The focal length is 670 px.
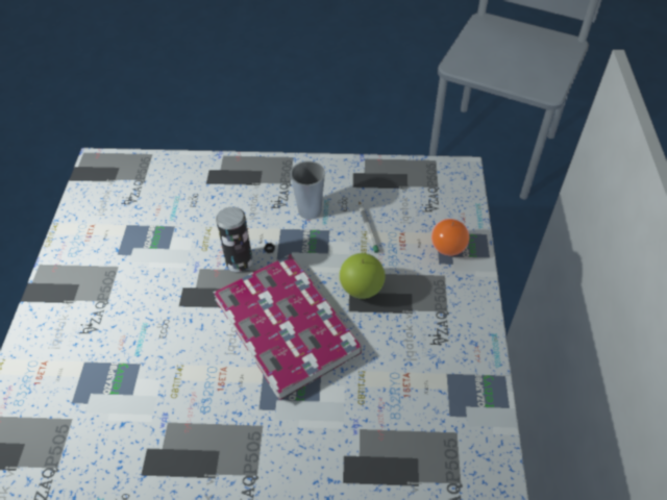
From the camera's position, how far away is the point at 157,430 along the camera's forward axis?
3.525 feet

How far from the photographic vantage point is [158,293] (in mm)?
1242

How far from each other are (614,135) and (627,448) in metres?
0.56

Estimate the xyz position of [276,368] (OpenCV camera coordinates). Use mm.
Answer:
(-95, 198, 1115)

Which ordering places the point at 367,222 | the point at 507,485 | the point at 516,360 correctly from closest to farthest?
the point at 507,485 → the point at 367,222 → the point at 516,360

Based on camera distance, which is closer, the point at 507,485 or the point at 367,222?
the point at 507,485

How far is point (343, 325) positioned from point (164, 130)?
1911mm

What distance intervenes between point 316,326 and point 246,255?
196 mm

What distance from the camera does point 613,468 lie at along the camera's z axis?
47.04 inches

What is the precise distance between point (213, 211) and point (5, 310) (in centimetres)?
126.8

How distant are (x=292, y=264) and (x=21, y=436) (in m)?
0.54

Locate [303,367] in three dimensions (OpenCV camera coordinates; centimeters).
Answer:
(-5.0, 19.6, 111.5)

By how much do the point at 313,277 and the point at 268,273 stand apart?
86 millimetres

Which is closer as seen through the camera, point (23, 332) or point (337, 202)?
point (23, 332)

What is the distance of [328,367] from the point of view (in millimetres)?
1128

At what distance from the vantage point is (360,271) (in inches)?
46.33

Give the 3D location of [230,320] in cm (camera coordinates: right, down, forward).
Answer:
(-18.3, 12.5, 118.8)

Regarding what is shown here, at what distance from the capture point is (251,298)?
47.36 inches

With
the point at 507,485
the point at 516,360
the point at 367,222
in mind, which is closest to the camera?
the point at 507,485

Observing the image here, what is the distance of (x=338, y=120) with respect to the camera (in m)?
2.84

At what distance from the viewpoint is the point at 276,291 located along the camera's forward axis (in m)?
1.21

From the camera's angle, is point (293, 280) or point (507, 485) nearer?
point (507, 485)

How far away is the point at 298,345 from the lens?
1.14m
